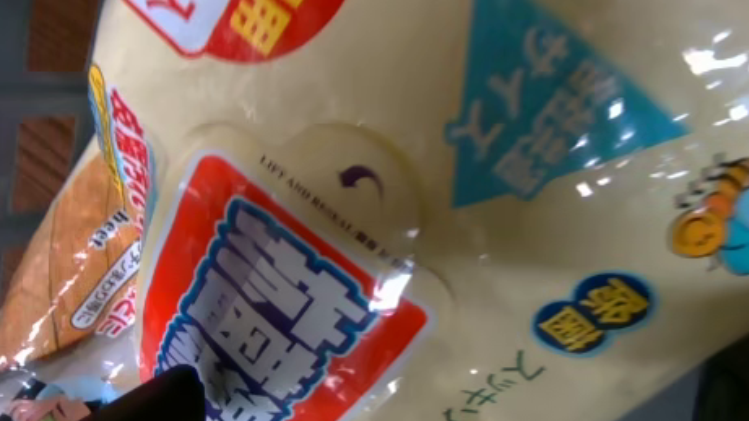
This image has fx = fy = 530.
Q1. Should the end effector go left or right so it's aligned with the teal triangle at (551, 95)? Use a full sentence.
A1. With the gripper as reference, the teal triangle at (551, 95) sits to the right.

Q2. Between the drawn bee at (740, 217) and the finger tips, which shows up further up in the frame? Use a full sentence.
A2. In the frame, the drawn bee at (740, 217) appears further up.

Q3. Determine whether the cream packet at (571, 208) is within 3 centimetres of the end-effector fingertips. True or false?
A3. False.

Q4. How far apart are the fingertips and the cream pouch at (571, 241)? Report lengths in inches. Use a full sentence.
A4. Measured from the fingertips, the cream pouch at (571, 241) is 1.6 inches away.

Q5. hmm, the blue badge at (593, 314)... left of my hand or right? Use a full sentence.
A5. To center on the blue badge at (593, 314), the arm must translate right.

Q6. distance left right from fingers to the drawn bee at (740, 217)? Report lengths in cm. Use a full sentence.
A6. The TCP must translate sideways to align with the drawn bee at (740, 217), by 4.1 centimetres right.

